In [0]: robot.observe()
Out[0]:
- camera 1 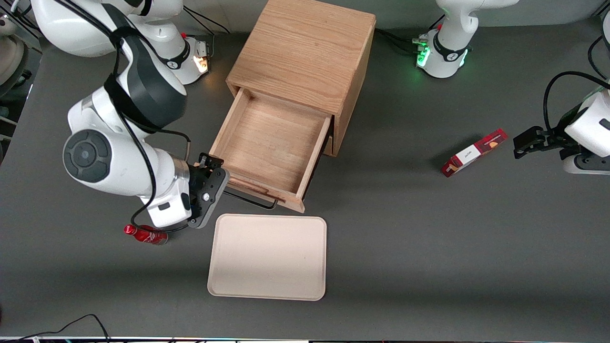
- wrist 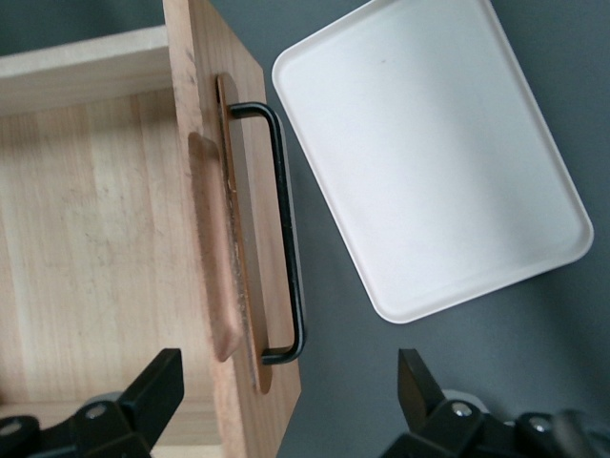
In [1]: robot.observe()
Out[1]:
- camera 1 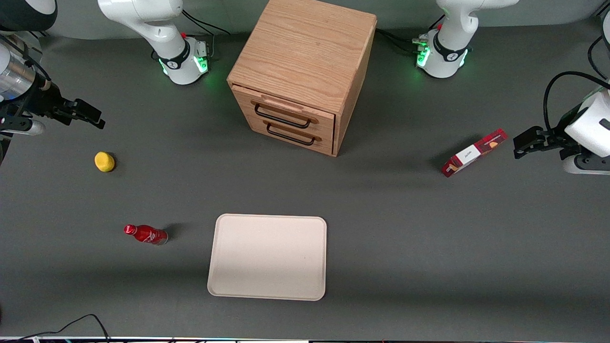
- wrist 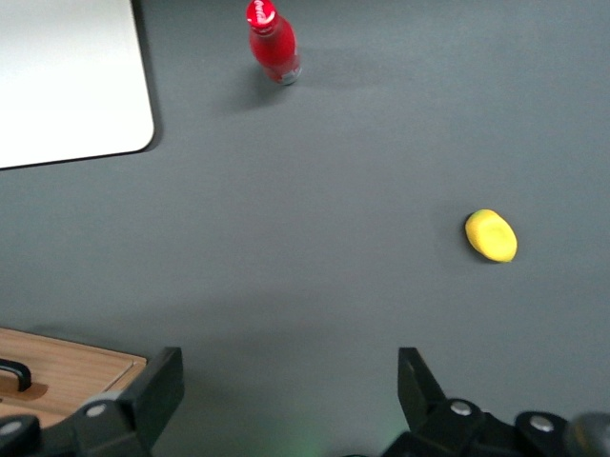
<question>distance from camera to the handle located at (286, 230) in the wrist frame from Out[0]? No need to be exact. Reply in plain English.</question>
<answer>Roughly 225 mm.</answer>
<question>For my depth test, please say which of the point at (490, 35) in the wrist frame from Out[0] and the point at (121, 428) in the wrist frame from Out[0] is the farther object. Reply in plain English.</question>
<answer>I'd go with the point at (490, 35) in the wrist frame from Out[0].</answer>
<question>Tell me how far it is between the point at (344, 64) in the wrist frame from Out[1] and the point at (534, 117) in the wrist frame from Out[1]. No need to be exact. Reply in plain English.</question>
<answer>That's roughly 281 mm.</answer>
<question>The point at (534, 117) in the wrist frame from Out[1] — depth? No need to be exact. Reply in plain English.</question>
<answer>The camera is 520 mm from the point at (534, 117) in the wrist frame from Out[1].</answer>
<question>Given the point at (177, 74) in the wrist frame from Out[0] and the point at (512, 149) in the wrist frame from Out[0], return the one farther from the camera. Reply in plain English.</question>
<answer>I think the point at (512, 149) in the wrist frame from Out[0].</answer>
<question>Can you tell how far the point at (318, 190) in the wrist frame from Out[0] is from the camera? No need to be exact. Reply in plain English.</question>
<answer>It's about 485 mm away.</answer>
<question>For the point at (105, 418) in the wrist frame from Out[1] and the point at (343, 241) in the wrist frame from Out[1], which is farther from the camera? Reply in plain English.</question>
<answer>The point at (343, 241) in the wrist frame from Out[1], it's more distant.</answer>
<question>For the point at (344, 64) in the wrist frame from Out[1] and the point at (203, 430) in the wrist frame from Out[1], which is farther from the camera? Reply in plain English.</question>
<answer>The point at (203, 430) in the wrist frame from Out[1], I'd say.</answer>
